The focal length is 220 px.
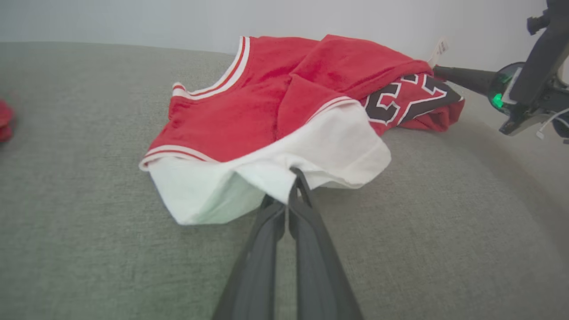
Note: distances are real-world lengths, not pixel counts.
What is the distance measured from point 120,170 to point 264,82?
0.529 feet

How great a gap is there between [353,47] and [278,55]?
0.088 m

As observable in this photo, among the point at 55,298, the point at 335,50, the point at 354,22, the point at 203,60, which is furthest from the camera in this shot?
the point at 354,22

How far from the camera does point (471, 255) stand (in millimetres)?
157

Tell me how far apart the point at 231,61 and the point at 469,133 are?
33.4cm

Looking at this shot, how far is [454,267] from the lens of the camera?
0.148m

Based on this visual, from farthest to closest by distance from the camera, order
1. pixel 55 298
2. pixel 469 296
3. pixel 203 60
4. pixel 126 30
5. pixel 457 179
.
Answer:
pixel 126 30
pixel 203 60
pixel 457 179
pixel 469 296
pixel 55 298

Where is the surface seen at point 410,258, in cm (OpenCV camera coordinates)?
(8.7, 7.0, 14.5)

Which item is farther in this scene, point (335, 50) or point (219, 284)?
point (335, 50)

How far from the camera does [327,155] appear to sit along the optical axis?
139 millimetres

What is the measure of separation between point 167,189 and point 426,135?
26.7 cm

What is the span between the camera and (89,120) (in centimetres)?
17.0

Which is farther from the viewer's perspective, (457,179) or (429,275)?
(457,179)

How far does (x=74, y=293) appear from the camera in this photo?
0.327 feet

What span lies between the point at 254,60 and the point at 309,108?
13.2cm

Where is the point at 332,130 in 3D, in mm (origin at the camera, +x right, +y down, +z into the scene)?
(33, -17, 142)

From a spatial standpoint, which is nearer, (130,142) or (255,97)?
(130,142)

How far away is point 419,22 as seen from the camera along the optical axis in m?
0.541

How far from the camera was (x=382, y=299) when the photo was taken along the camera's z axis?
12.6 centimetres

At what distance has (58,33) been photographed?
40.4cm

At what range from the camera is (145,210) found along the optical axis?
13.0 cm

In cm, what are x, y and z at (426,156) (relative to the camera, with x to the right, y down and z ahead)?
(14.8, 0.1, 21.9)

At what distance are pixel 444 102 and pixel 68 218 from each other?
12.39 inches
